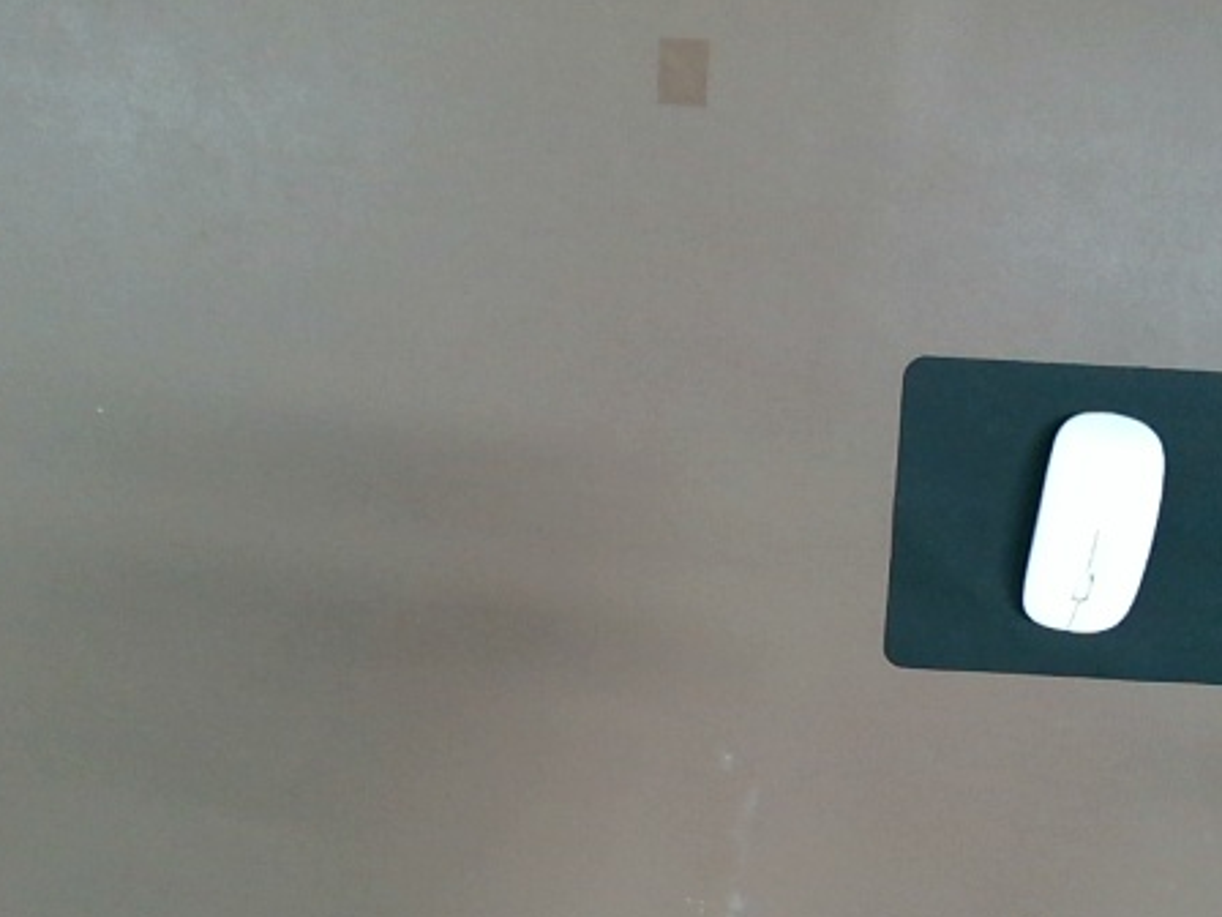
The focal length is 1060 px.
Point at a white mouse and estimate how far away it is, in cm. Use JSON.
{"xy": [1108, 457], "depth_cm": 52.7}
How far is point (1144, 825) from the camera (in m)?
0.584
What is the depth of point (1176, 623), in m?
0.558
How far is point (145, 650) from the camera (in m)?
0.582
